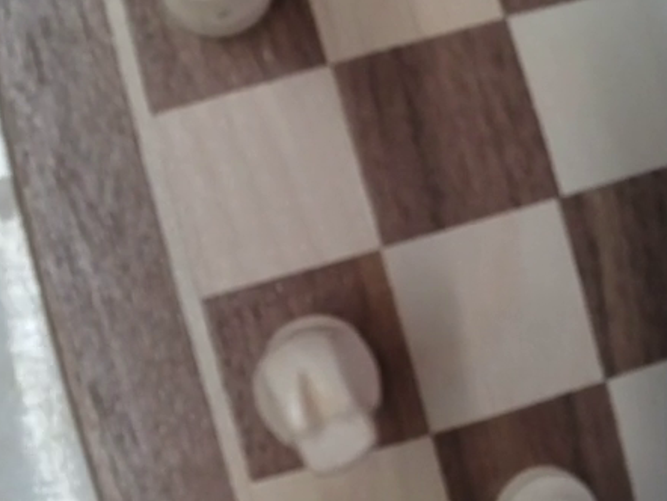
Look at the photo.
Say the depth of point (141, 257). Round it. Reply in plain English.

Looks like 12 cm.

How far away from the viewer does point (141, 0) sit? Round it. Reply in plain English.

I'd estimate 12 cm.

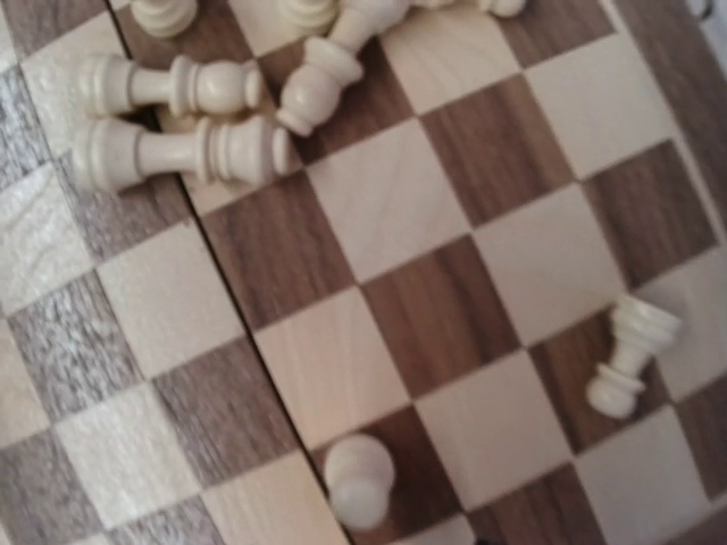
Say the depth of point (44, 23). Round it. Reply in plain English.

Looks like 14 cm.

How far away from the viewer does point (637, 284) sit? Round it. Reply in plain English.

I'd estimate 14 cm.

